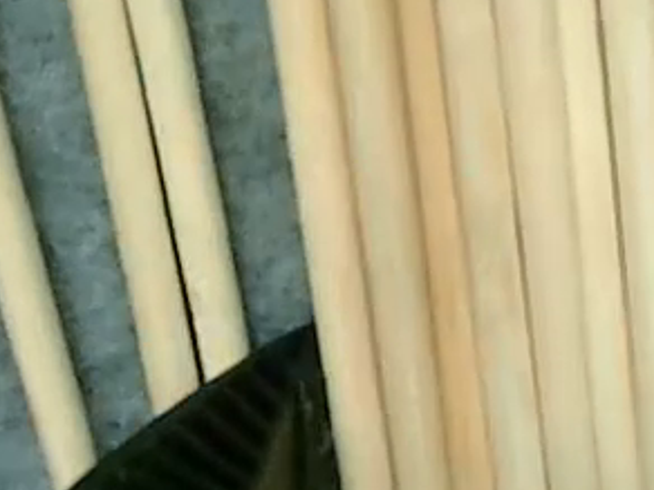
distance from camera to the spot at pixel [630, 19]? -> about 0.097 meters
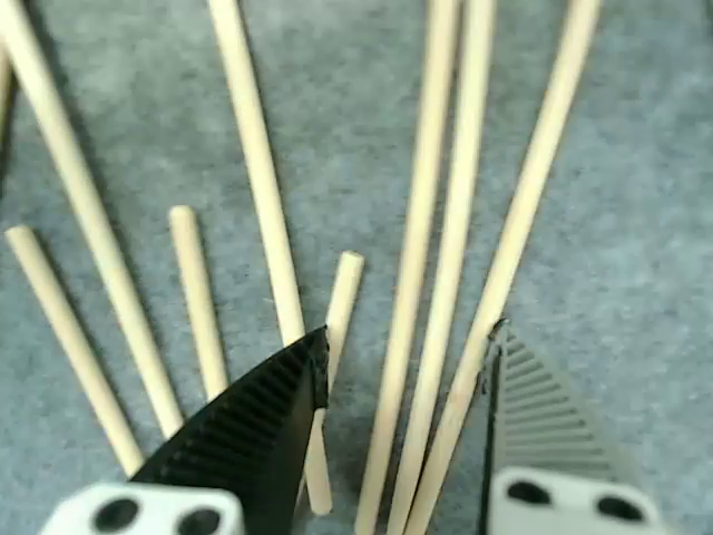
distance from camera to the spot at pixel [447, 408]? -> about 0.134 meters
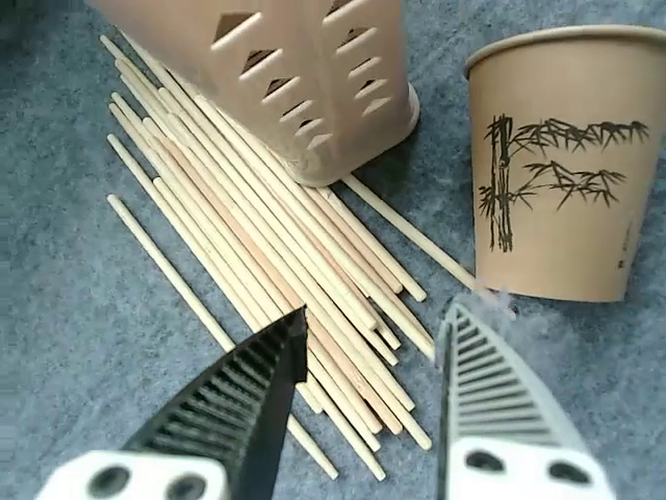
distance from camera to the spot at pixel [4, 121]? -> about 0.295 meters
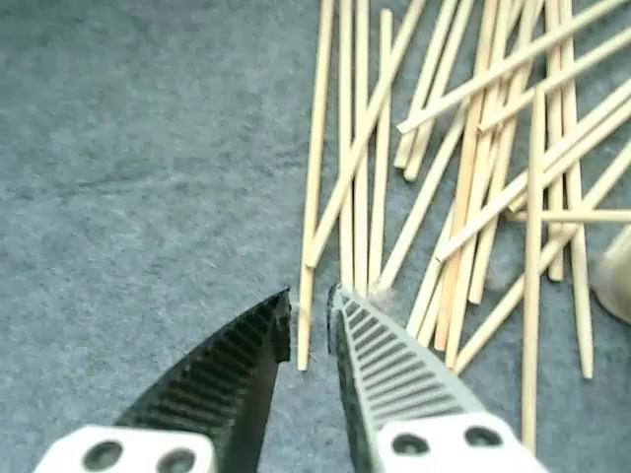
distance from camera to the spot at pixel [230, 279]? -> about 0.217 meters
